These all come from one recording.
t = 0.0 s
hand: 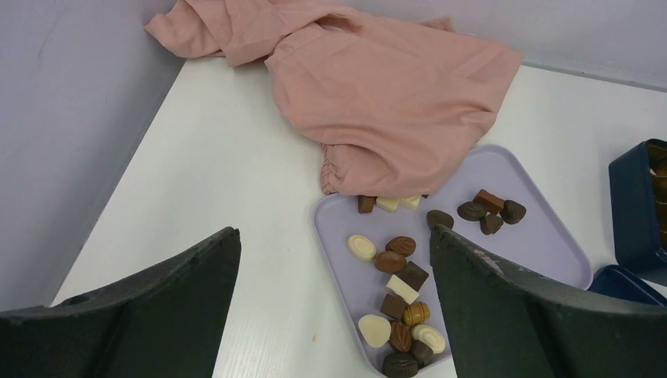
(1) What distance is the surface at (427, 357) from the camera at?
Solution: about 346 mm
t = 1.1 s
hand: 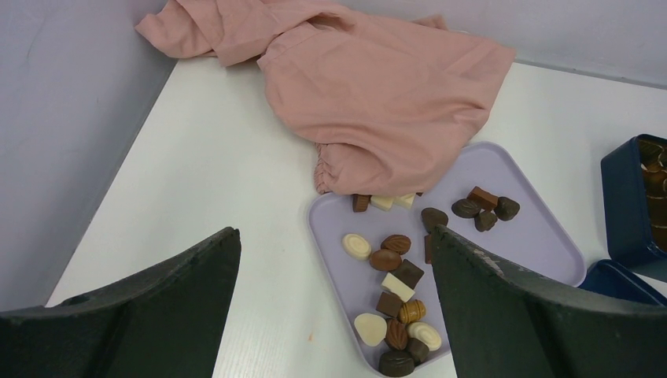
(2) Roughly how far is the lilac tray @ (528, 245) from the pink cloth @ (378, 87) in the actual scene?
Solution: about 286 mm
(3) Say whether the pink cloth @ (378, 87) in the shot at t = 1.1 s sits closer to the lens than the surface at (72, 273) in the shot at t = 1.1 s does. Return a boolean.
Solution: false
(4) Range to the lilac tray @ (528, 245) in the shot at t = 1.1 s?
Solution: about 433 mm
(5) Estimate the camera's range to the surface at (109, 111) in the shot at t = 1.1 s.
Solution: about 453 mm
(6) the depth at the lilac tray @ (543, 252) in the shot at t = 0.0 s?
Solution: about 429 mm
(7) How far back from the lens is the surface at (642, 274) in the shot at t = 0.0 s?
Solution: about 416 mm
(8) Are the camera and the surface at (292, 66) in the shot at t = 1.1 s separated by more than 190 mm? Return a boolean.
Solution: true
